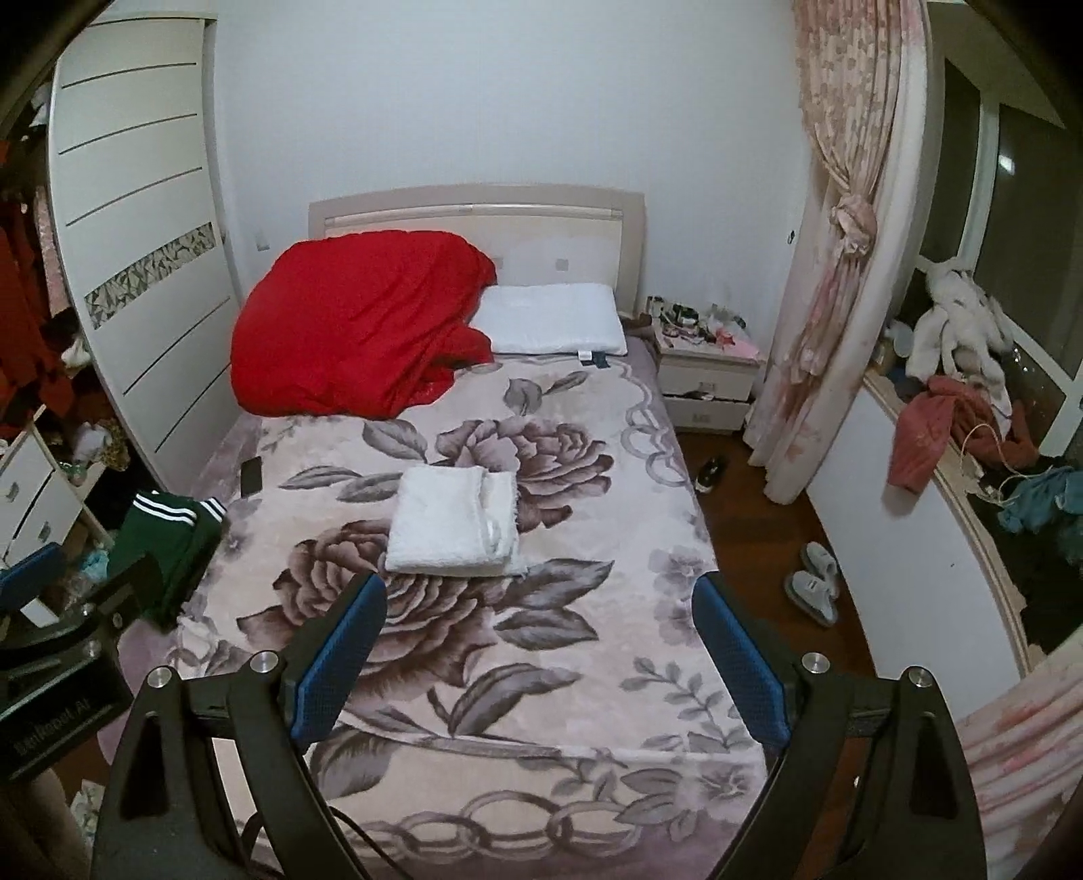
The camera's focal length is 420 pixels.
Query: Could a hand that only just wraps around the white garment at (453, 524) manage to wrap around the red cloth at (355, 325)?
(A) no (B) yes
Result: A
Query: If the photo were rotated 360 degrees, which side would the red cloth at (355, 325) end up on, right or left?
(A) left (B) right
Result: A
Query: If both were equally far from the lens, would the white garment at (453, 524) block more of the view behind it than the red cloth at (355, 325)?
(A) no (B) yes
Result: A
